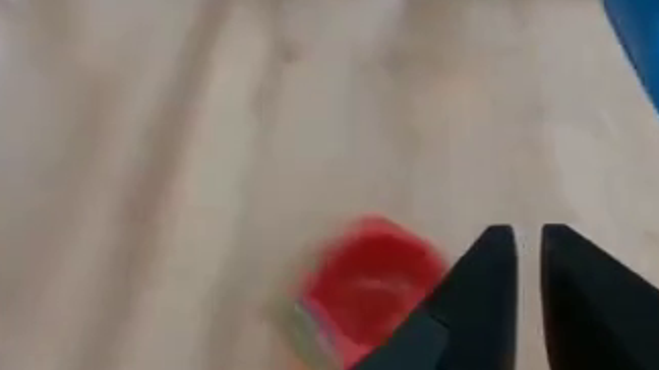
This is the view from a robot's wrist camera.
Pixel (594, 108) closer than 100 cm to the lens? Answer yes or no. yes
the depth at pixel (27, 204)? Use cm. The range from the camera to pixel (27, 204) is 38.6 cm.
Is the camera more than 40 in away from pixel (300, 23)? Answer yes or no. no
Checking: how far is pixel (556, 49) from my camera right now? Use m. The estimated depth of pixel (556, 49) from the camera is 0.504 m.
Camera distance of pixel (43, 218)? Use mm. The distance between the lens and pixel (43, 218) is 378 mm.
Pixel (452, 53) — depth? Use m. Pixel (452, 53) lies at roughly 0.496 m from the camera.
